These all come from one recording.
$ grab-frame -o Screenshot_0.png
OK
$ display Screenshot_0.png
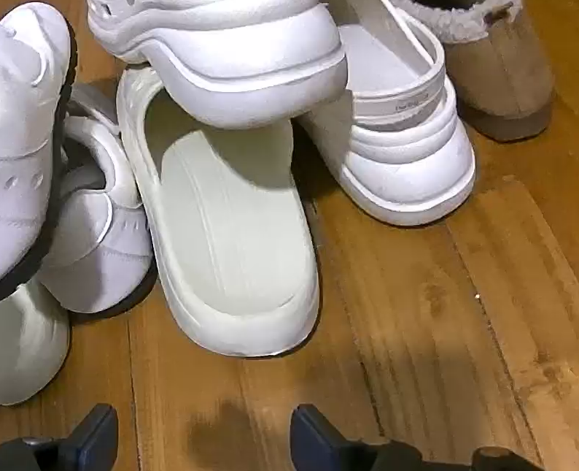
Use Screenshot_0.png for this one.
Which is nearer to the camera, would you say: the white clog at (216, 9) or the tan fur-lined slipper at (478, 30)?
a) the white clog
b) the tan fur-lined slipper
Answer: a)
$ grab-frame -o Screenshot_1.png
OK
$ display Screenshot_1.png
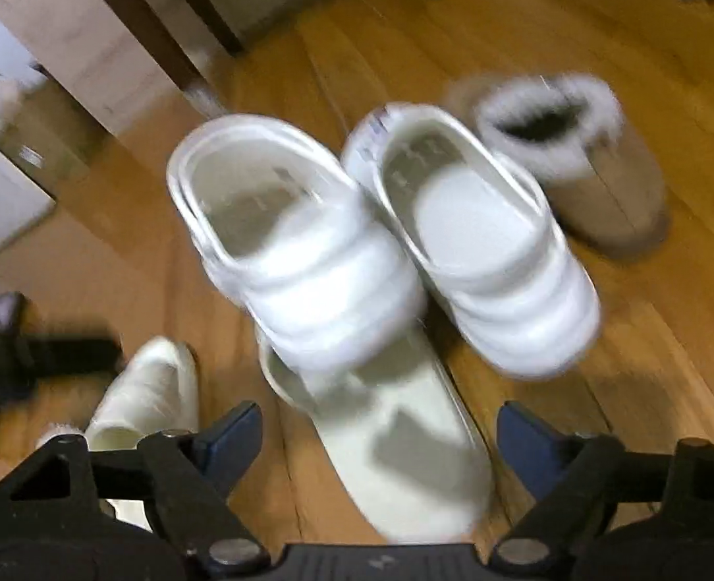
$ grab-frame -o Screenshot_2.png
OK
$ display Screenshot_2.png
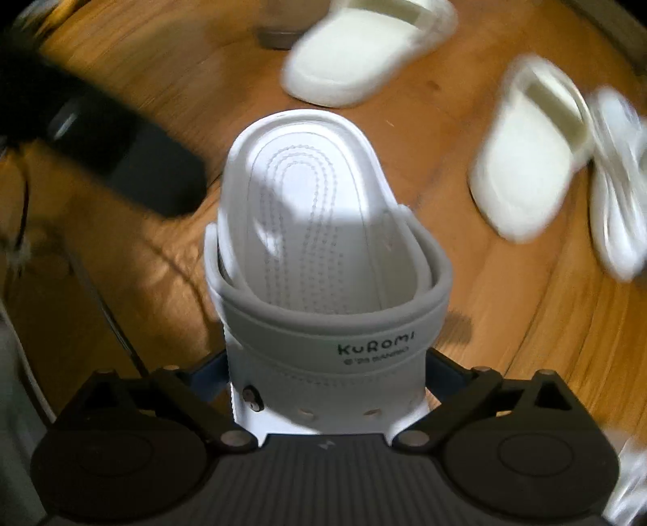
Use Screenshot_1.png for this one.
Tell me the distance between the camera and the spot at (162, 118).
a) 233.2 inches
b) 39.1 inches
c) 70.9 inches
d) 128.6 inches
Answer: b)
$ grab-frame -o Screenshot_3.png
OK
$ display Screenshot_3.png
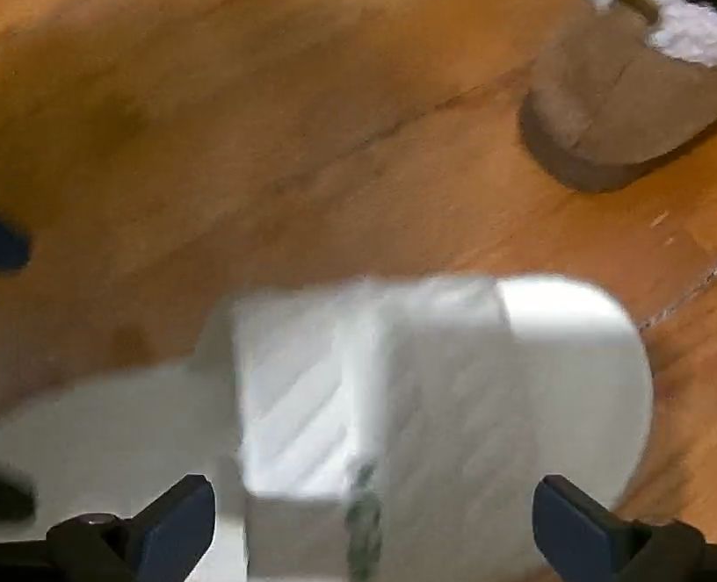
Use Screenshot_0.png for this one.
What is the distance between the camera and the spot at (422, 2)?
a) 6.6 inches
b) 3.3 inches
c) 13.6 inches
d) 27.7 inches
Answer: c)
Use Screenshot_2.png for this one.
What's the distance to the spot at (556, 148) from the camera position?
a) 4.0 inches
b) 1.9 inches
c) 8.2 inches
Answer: c)
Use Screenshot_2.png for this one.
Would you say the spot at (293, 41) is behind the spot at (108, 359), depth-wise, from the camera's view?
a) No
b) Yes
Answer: b)
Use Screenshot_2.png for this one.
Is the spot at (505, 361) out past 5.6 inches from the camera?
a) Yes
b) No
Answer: a)
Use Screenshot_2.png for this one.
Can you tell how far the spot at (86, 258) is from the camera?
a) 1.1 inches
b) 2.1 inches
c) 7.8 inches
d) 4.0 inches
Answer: c)
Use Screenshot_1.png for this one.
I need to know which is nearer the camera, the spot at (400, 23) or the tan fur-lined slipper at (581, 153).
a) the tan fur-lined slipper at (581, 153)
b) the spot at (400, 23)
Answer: a)
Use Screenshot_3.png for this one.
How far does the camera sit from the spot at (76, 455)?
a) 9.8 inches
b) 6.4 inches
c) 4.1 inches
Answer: a)
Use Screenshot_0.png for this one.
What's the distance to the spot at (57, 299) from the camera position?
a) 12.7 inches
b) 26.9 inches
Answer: a)
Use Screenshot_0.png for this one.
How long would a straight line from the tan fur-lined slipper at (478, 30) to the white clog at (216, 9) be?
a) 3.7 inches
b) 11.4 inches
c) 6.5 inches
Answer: c)
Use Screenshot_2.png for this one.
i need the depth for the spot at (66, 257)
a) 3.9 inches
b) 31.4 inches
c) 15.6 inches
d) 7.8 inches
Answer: d)
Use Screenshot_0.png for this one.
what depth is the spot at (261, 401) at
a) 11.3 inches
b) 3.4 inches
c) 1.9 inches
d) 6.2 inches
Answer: a)
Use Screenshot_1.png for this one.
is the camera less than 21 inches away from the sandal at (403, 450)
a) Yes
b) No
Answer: a)
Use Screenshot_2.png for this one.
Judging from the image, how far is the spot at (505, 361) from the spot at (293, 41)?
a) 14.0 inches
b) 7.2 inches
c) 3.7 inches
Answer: a)
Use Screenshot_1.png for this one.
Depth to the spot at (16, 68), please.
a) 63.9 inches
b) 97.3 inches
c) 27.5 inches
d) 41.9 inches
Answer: d)
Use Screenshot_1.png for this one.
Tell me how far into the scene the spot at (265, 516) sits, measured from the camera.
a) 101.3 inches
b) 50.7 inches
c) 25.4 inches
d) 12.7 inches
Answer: d)
